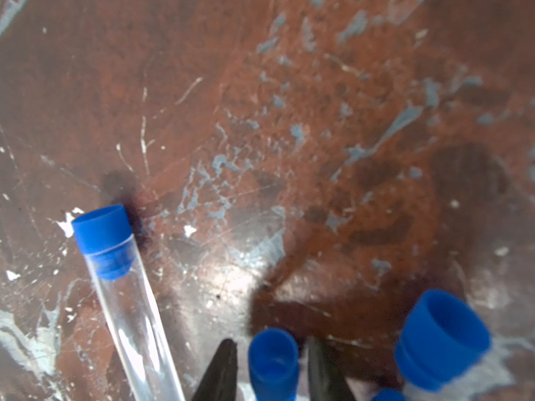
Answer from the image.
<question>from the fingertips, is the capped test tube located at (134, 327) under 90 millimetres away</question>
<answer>yes</answer>
